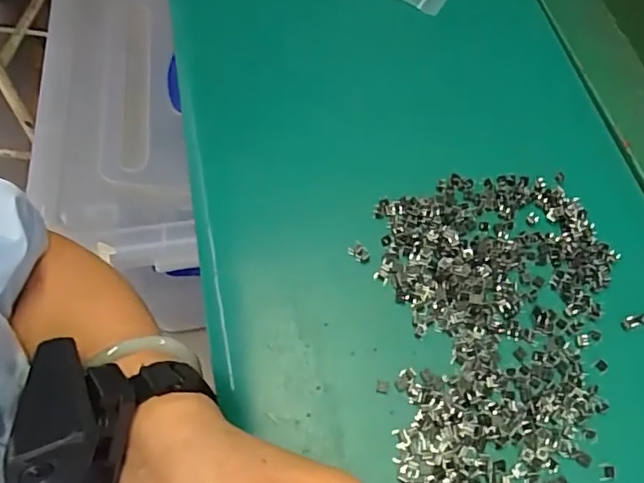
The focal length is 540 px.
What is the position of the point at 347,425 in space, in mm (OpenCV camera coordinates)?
(16, 99, 285)

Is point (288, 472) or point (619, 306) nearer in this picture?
point (288, 472)

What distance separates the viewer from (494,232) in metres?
0.334

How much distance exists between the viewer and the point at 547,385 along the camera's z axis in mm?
286

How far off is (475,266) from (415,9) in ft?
0.849

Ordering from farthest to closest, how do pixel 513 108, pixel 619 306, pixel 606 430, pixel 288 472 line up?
pixel 513 108
pixel 619 306
pixel 606 430
pixel 288 472

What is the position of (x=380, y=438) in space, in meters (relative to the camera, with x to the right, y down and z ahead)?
(0.033, 0.105, 0.279)

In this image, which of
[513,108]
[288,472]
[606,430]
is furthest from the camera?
[513,108]

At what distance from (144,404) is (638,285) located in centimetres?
29.1

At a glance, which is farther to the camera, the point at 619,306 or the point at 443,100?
the point at 443,100

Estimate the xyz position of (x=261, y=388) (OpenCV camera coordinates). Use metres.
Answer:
(-0.030, 0.081, 0.299)

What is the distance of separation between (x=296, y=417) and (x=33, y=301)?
15.7 centimetres

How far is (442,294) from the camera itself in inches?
12.29

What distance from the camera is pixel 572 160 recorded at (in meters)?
0.582

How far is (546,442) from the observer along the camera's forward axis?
0.885ft

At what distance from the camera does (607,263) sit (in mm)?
322

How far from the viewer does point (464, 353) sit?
0.297 metres

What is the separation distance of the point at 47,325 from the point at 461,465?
0.753ft

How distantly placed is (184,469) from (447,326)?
158 millimetres

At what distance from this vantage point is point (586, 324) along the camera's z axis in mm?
303

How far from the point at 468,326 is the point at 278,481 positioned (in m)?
0.143

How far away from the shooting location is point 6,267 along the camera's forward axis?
0.294 metres
